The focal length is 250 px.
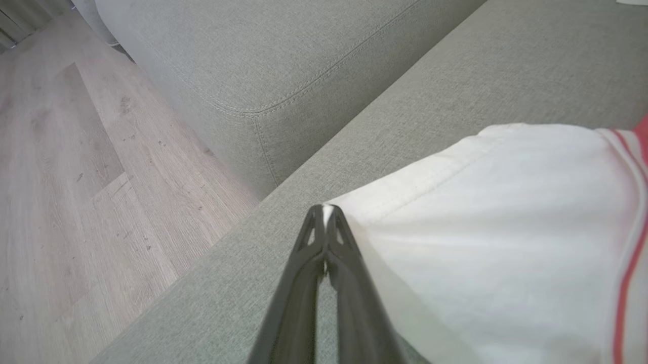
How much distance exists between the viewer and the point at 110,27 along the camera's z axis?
2.292 ft

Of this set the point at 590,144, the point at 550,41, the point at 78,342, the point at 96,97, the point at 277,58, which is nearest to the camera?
the point at 590,144

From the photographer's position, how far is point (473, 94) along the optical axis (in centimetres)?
18.5

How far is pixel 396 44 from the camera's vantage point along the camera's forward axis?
336 mm

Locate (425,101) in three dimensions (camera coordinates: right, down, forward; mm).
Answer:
(83, -74, 199)

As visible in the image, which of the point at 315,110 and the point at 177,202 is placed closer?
the point at 315,110

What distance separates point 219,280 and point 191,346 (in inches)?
1.58

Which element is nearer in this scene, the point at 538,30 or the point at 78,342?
the point at 538,30

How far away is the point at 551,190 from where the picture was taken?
0.127 m

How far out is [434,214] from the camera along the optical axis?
0.448 feet

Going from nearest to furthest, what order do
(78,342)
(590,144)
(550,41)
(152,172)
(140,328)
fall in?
(590,144) → (140,328) → (550,41) → (78,342) → (152,172)

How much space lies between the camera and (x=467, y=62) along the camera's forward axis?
211 mm

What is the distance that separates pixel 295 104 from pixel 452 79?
169 millimetres

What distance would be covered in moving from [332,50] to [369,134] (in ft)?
0.560

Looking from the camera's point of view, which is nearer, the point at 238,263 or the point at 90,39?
the point at 238,263

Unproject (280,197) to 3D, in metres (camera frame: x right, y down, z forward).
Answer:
(-0.033, 0.004, 0.191)

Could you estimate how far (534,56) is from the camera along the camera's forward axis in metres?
0.189

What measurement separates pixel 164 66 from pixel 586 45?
528mm

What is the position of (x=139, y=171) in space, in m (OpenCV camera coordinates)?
(-0.583, -0.068, 0.768)

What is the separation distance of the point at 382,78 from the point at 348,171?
0.221 m

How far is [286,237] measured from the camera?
0.166 meters

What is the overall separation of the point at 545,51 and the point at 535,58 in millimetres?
13

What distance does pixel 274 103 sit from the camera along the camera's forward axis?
29.2 centimetres
